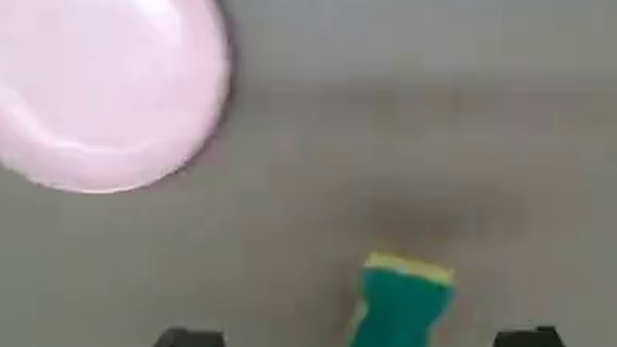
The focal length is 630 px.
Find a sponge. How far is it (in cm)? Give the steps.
Location: (407, 292)
Opposite edges: (356, 313), (430, 330)
Size in the image = sqrt((430 - 356)^2 + (330 - 313)^2) = 76 px
True size: about 6.0 cm
Depth = focal length * true size / size in the image = 630 * 6.0 / 76 = 49.7 cm
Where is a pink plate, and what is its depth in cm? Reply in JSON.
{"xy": [80, 49], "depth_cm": 45.5}
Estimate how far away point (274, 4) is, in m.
0.453
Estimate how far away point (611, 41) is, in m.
0.461
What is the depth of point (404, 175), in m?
0.485
